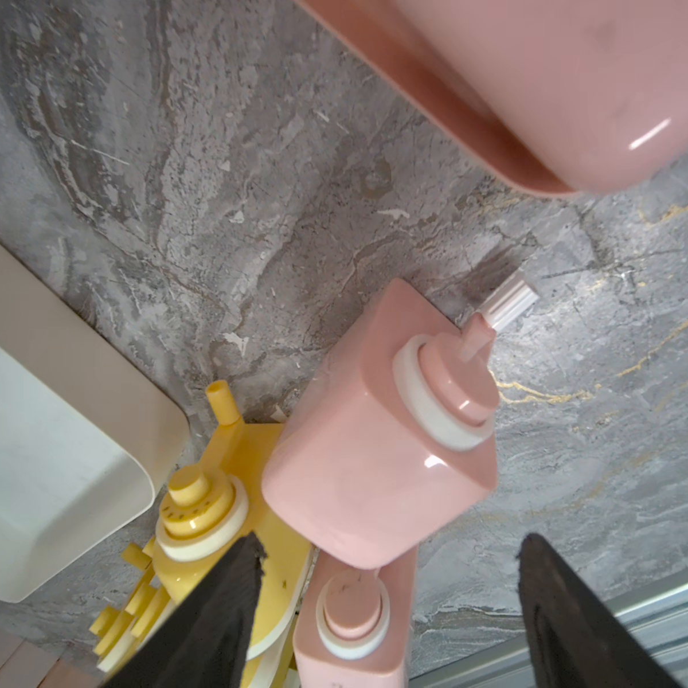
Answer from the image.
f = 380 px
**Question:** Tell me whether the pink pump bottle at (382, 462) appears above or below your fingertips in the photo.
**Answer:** The pink pump bottle at (382, 462) appears above the fingertips in the photo.

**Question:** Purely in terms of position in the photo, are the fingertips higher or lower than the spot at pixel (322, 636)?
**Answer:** In the photo, the fingertips appear higher than the spot at pixel (322, 636).

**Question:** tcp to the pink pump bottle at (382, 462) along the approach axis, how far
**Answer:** Roughly 1.9 centimetres ahead of the tips.

